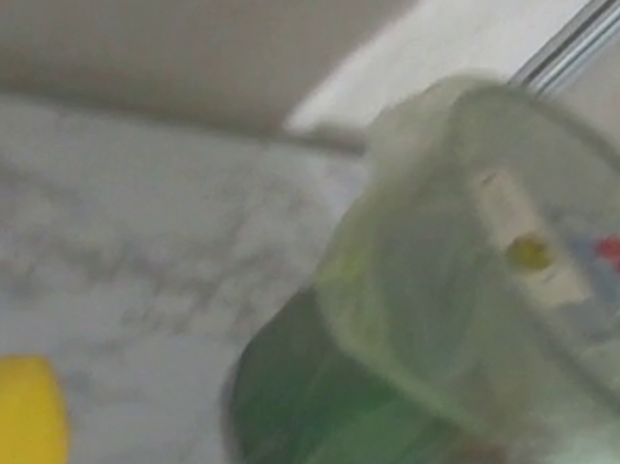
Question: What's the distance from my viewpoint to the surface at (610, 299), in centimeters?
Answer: 45 centimeters

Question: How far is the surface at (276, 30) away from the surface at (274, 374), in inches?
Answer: 13 inches

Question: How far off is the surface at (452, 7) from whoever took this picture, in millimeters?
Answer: 791 millimeters

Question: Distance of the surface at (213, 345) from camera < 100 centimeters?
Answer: Yes

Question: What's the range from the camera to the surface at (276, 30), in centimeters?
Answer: 74 centimeters

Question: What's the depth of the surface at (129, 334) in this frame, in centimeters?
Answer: 62 centimeters

